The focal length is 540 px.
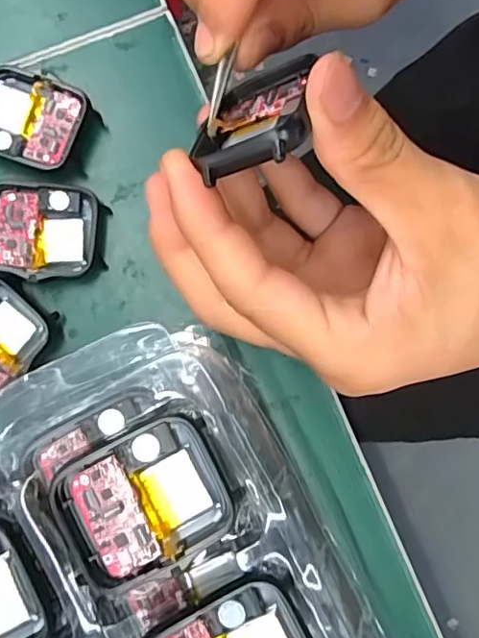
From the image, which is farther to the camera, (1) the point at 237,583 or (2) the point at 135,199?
(2) the point at 135,199

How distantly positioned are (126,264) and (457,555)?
3.127 ft

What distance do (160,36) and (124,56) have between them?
0.018 metres

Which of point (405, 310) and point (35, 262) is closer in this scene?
point (405, 310)

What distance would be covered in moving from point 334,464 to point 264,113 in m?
0.137

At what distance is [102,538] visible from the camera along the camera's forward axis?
15.2 cm

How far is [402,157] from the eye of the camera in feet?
0.476

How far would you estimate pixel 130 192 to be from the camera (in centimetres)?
22.6

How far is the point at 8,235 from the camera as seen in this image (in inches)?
8.39

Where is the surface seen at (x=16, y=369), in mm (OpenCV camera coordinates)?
(-85, 19, 214)

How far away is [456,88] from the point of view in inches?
13.93

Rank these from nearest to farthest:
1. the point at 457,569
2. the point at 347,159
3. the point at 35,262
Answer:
the point at 347,159
the point at 35,262
the point at 457,569

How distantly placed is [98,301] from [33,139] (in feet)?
0.229

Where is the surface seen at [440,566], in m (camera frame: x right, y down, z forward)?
(0.349, 0.427, 0.951)

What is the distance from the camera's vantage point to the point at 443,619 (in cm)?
89.1

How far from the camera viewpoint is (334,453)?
0.220 m

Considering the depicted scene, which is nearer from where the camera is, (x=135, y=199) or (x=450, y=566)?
(x=135, y=199)

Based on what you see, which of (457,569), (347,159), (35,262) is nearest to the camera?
(347,159)

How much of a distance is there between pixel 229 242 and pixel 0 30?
0.534 feet

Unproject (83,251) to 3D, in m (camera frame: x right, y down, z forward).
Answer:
(-0.062, -0.027, 0.218)

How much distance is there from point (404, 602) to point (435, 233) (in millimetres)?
150

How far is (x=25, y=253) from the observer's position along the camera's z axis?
0.214 m

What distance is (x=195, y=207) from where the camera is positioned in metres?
0.150
